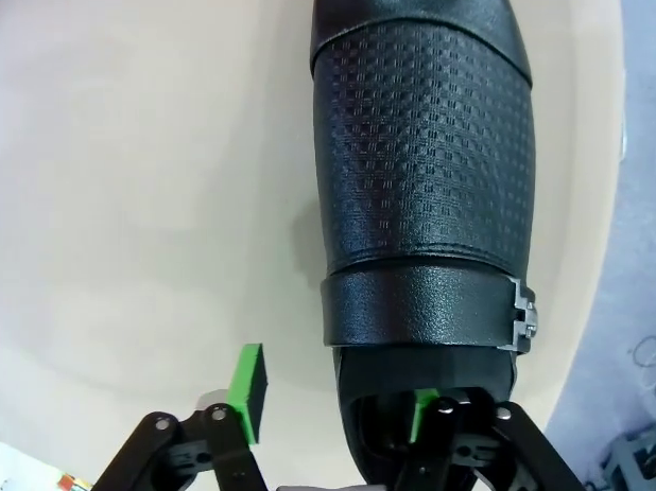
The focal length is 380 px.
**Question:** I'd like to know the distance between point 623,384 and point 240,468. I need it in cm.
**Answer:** 192.7 cm

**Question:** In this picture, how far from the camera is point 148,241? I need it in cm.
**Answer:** 20.8 cm

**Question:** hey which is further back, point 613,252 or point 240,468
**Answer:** point 613,252

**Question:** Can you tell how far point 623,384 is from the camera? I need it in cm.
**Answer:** 130.5 cm

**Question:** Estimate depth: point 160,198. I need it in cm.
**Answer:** 19.5 cm

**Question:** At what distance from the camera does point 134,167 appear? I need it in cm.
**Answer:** 18.8 cm

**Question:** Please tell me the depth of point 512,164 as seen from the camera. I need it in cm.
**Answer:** 11.8 cm

